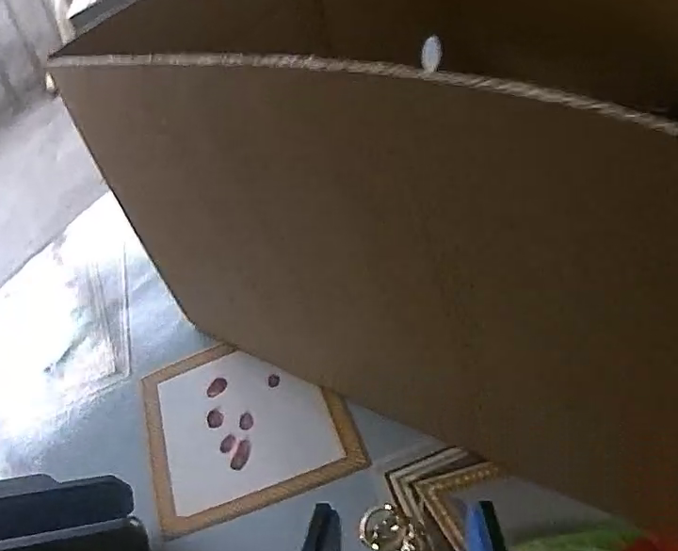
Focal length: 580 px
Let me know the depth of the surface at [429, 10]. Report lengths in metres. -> About 0.288 metres from the camera.
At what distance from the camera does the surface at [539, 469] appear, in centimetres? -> It's 15.5 centimetres away.
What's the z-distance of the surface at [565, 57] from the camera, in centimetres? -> 26.7 centimetres from the camera.
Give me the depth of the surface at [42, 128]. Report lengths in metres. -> Somewhere near 1.725 metres.
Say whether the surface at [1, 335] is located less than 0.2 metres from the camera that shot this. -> No.
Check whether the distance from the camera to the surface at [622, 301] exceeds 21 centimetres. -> No.
